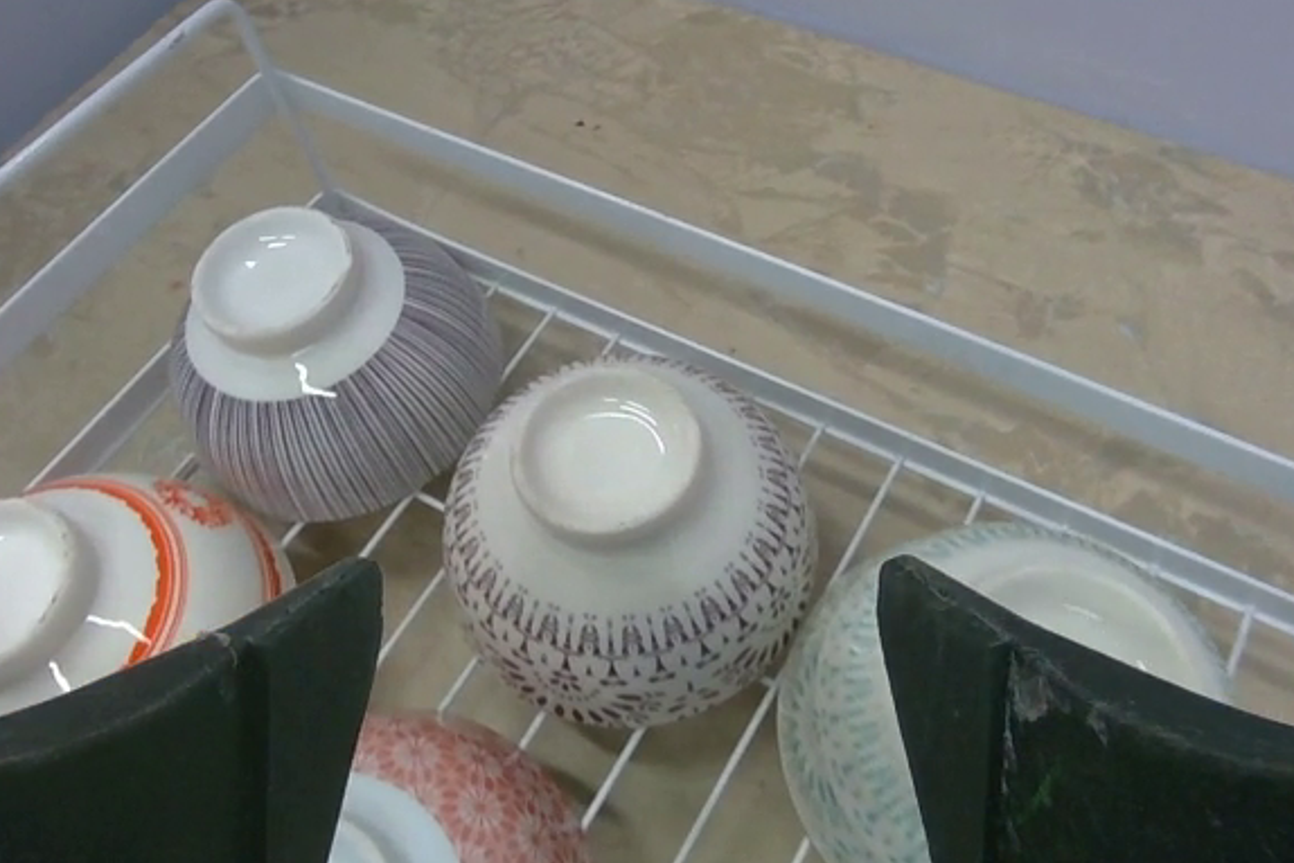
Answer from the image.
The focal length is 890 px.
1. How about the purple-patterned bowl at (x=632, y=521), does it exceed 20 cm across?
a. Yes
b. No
b. No
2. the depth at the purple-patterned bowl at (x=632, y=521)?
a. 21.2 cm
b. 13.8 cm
a. 21.2 cm
